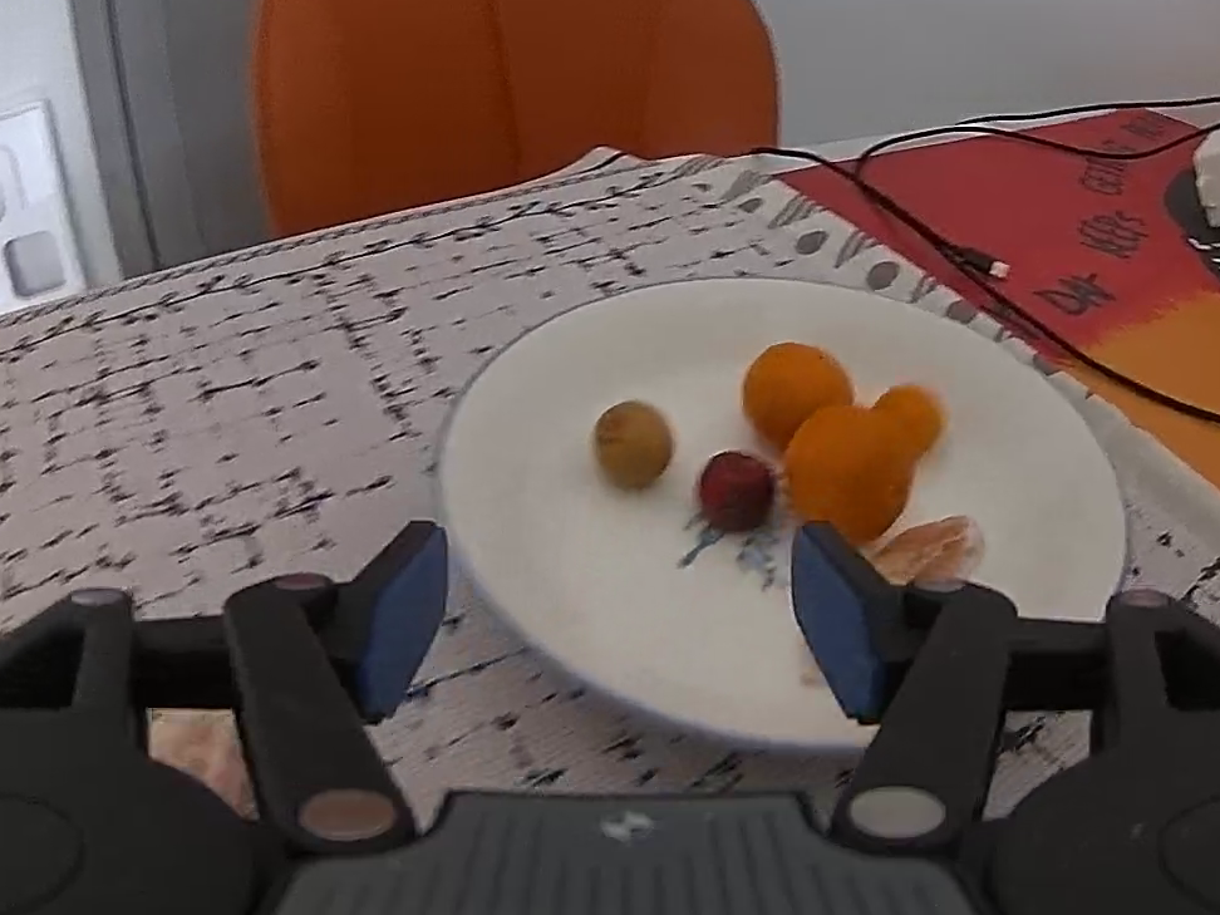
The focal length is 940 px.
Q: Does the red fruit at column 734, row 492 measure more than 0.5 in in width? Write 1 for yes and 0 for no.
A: 1
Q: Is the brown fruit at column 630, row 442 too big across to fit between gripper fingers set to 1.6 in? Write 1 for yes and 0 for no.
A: 0
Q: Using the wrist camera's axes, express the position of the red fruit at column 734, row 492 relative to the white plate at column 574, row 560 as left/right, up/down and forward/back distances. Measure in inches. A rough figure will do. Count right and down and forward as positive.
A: (2, -1, 0)
